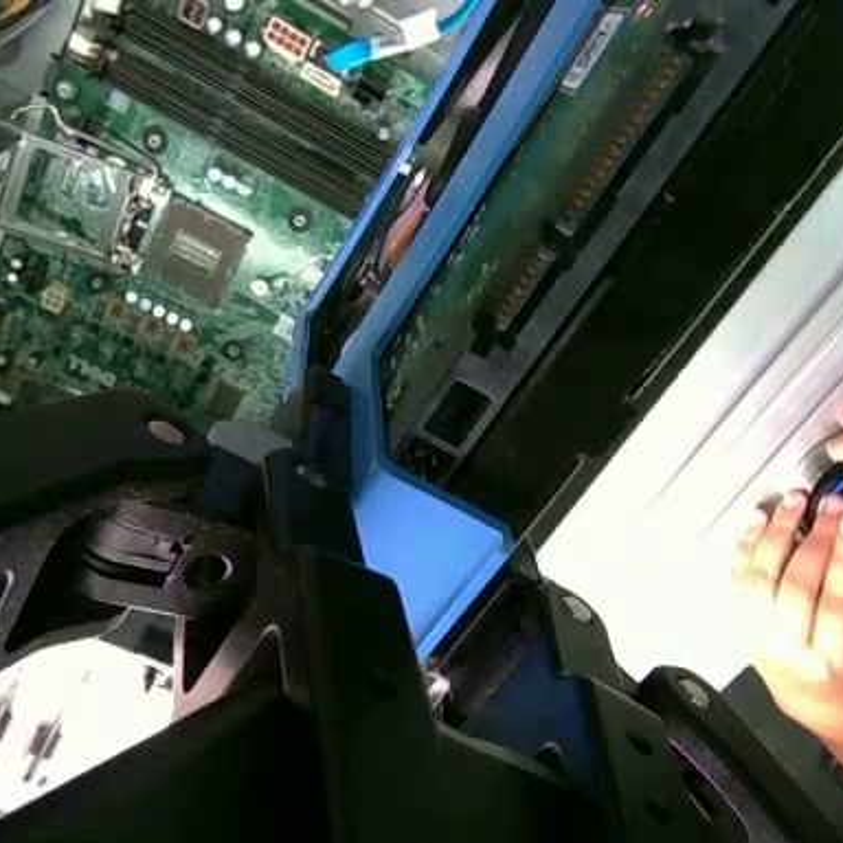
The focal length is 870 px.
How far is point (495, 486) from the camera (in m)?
0.136
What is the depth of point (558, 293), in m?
0.120
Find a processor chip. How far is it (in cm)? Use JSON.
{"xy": [196, 253], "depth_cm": 42.0}
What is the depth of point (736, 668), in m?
0.572
